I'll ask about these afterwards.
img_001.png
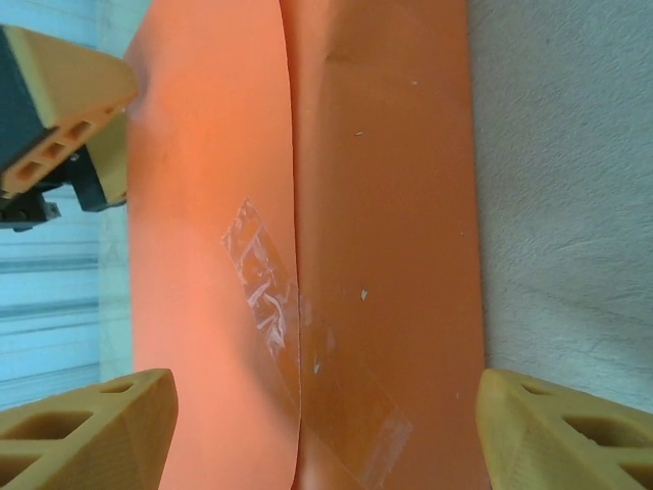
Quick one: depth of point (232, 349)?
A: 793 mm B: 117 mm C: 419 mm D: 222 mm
B
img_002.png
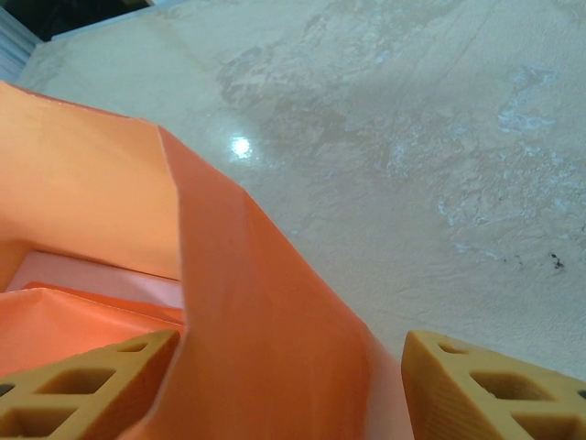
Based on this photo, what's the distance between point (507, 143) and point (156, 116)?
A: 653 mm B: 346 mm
B
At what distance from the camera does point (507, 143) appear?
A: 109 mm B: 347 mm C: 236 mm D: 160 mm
C
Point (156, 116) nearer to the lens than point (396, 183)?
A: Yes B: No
B
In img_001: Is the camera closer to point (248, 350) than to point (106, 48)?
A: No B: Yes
B
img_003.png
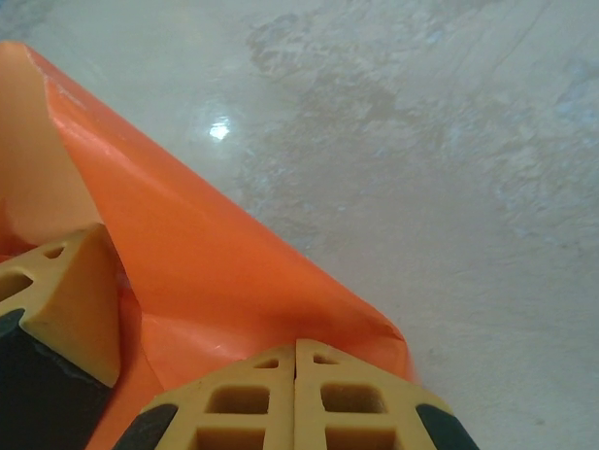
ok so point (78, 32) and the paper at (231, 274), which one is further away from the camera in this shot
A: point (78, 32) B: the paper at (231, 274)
A
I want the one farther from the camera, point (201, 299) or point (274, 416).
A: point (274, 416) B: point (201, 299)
B
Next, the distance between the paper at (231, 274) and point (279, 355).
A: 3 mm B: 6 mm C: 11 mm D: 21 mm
D
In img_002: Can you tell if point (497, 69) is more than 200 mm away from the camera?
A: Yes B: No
A
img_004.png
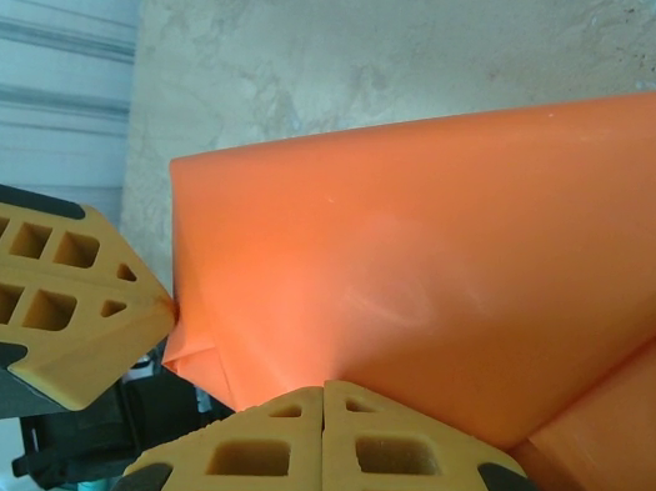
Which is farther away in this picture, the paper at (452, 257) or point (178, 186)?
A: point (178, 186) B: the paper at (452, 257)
A
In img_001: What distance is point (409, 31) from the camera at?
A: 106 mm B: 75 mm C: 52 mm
A
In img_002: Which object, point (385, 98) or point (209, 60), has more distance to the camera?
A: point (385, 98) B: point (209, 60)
B
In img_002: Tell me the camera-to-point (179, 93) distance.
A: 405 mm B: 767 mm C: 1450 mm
A
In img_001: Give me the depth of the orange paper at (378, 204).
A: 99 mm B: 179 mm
A
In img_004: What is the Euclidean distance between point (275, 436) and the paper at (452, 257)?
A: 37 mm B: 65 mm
A
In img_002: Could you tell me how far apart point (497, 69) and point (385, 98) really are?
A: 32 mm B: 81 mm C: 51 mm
B
